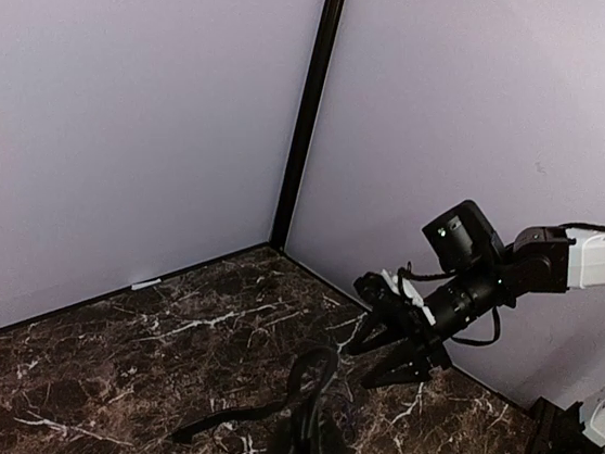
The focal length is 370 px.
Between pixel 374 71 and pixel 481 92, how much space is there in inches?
8.97

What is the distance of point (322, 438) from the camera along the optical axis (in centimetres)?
7.7

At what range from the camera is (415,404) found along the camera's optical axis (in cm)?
54.2

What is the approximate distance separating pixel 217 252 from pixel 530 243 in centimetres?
65.6

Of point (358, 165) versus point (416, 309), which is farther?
point (358, 165)

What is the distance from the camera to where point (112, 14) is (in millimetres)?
423

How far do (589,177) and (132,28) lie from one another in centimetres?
75.2

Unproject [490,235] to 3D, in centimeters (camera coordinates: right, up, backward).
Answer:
(20.7, -0.8, -37.5)

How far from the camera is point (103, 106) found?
0.484 meters

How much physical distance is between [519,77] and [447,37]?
0.508ft

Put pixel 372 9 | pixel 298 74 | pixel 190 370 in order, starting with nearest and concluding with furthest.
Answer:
pixel 190 370 < pixel 372 9 < pixel 298 74

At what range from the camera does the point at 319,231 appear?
894 millimetres

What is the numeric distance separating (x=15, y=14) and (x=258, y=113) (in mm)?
500

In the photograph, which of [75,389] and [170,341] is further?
[170,341]

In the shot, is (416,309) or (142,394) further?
(142,394)

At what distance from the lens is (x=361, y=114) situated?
75.1 centimetres

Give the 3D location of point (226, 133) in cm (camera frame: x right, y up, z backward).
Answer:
(-14.8, 18.2, -69.8)

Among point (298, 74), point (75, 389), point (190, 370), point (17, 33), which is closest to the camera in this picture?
point (17, 33)

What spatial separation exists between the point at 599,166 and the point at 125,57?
762mm

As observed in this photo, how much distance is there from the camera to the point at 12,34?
329 millimetres

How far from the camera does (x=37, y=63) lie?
0.376 m

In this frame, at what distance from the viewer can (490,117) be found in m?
0.579

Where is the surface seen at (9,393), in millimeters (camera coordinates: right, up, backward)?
(-404, -228, -365)
